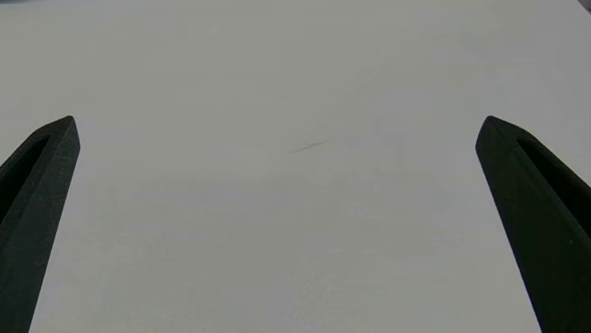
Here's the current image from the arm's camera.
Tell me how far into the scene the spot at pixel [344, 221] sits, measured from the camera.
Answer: 29.3 centimeters
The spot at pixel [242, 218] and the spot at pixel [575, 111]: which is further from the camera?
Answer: the spot at pixel [575, 111]
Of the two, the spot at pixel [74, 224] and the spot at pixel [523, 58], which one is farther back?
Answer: the spot at pixel [523, 58]
